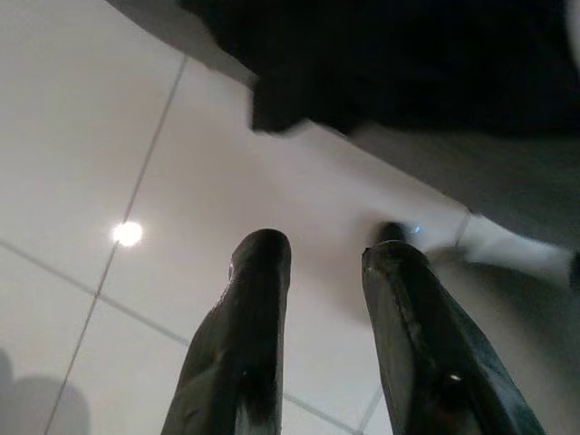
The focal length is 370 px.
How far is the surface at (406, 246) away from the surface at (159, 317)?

71.2 centimetres

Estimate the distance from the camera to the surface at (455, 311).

6.9 centimetres

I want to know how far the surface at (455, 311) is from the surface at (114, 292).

77.7 centimetres

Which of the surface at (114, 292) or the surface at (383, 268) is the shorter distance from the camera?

The surface at (383, 268)

